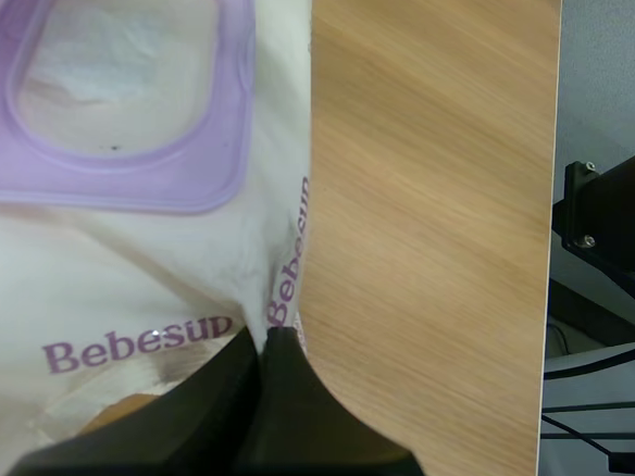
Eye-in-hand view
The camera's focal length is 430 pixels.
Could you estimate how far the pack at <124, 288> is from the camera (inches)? 4 inches.
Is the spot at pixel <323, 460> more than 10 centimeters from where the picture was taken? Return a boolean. False
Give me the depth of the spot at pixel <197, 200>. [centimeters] 11 centimeters.
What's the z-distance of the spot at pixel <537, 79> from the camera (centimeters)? 35 centimeters.
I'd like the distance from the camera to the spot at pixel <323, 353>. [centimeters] 19 centimeters.
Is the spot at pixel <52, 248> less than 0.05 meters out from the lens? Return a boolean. False
